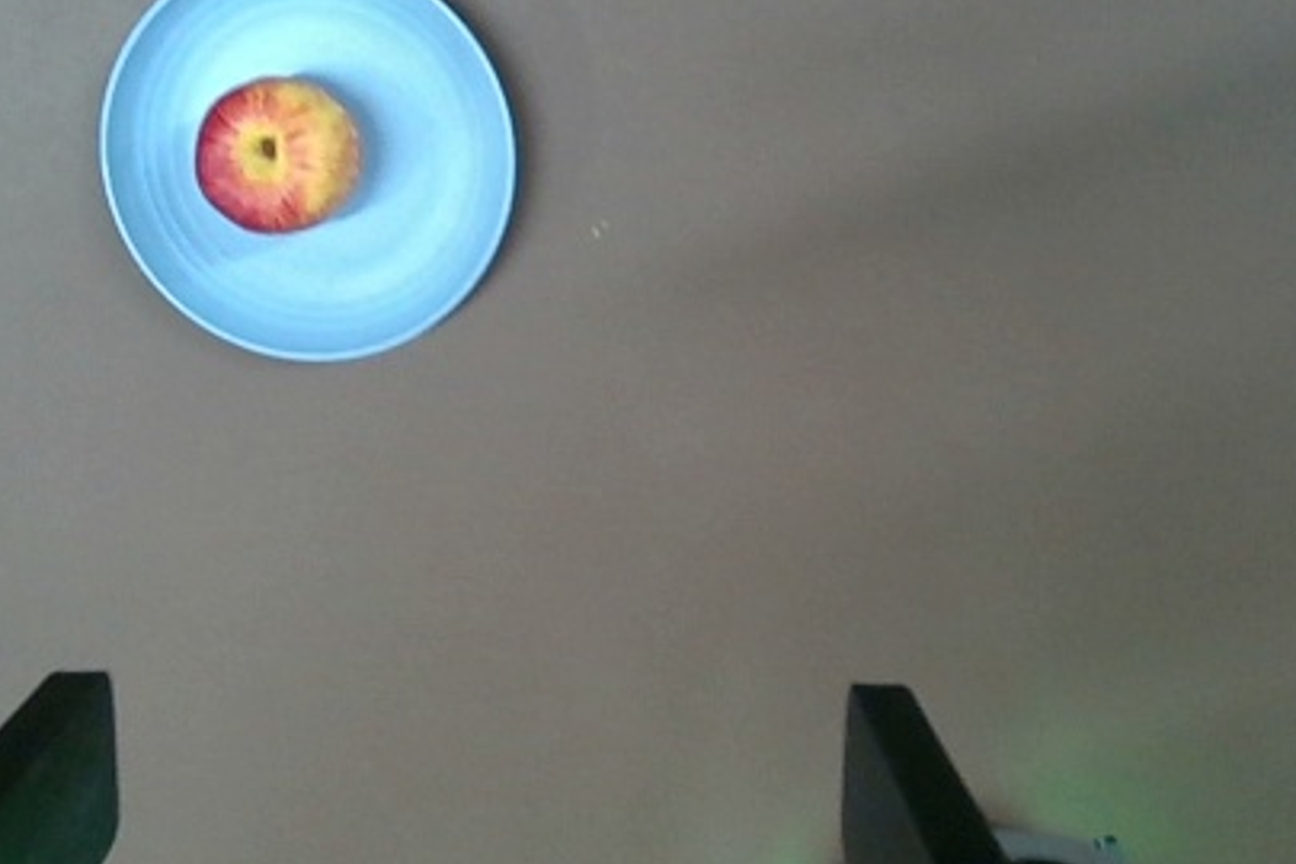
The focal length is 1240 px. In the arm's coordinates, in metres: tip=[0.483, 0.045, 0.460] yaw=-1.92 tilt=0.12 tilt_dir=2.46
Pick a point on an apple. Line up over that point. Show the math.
Apple: at (276, 148)
Where the gripper would land: (574, 227)
Offset right in the image ≈ -0.131 m
Offset up in the image ≈ 0.048 m
Image right, in the arm's axes = (cos(yaw), sin(yaw)) = (cos(-1.92), sin(-1.92)) = (-0.342, -0.940)
Image up, in the arm's axes = (-sin(yaw), cos(yaw)) = (0.940, -0.342)
Move = offset right × image right + offset up × image up = -0.131 × (-0.342, -0.940) + 0.048 × (0.940, -0.342) = (0.090, 0.107) m
Target = tip + move = (0.483, 0.045) + (0.090, 0.107) = (0.573, 0.152) m
Distance to move = √(0.090² + 0.107²) = 0.140 m
Lined up before moving (within 0.02 m)? 0.140 ≥ 0.02, so no
